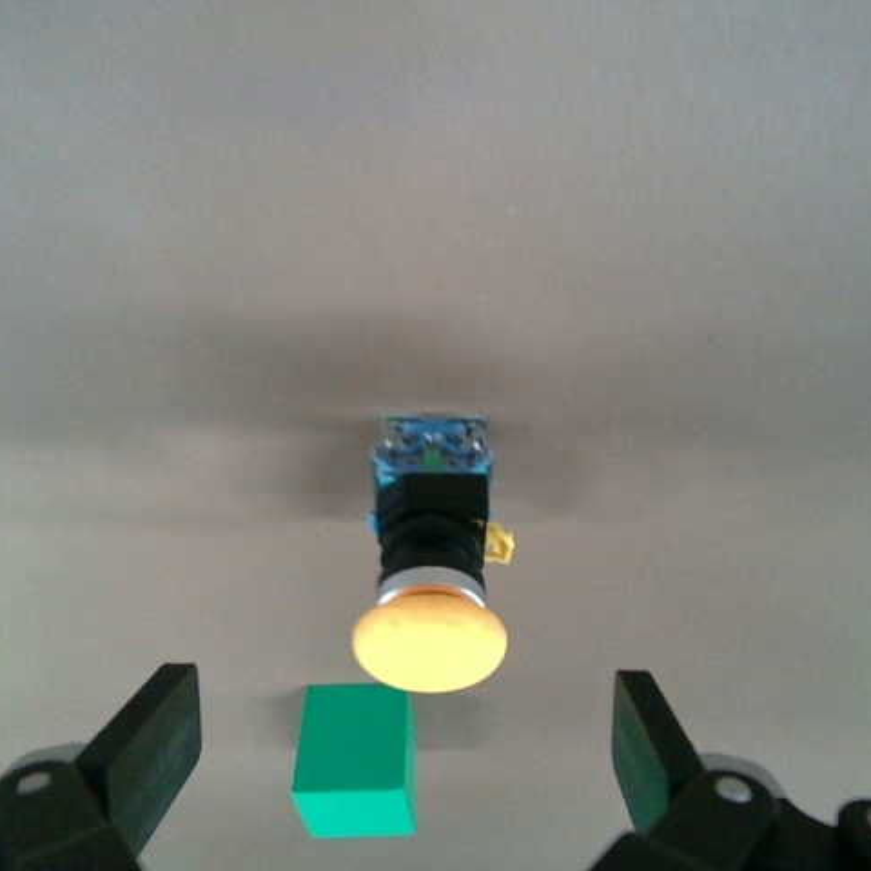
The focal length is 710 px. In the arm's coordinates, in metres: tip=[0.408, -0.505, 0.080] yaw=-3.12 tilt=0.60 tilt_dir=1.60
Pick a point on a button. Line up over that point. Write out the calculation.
Button: pixel (430, 545)
Where the gripper would land: (410, 650)
Gap right in the picture ≈ 0.006 m
Gap up in the picture ≈ 0.013 m
Picture right, in the arm's axes = (cos(yaw), sin(yaw)) = (cos(-3.12), sin(-3.12)) = (-1.000, -0.022)
Picture up, in the arm's axes = (-sin(yaw), cos(yaw)) = (0.022, -1.000)
Move = gap right × picture right + gap up × picture up = 0.006 × (-1.000, -0.022) + 0.013 × (0.022, -1.000) = (-0.006, -0.013) m
Target = tip + move = (0.408, -0.505) + (-0.006, -0.013) = (0.402, -0.518) m
Length of the move = √((-0.006)² + (-0.013)²) = 0.014 m
Lined up already (within 0.02 m)? 0.014 < 0.02, so yes
